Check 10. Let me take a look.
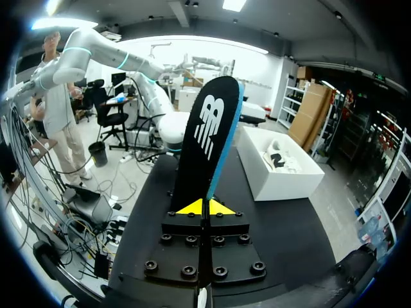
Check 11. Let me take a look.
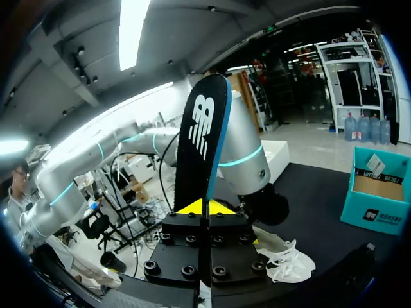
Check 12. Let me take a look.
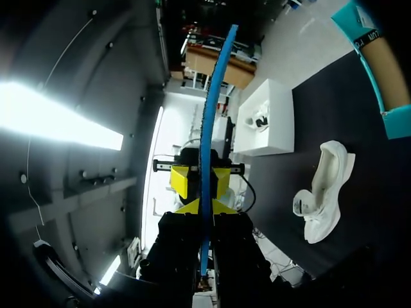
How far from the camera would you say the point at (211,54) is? The camera is 266.5 cm from the point at (211,54).
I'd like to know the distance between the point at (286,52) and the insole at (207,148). About 255.1 cm, straight-line.
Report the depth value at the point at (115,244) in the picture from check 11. Depth: 144.3 cm.
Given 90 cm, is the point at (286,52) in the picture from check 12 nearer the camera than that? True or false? false
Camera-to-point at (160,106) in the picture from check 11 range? 446.7 cm from the camera.
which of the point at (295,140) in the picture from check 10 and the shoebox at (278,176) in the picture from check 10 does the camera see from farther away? The point at (295,140) in the picture from check 10 is the more distant one.
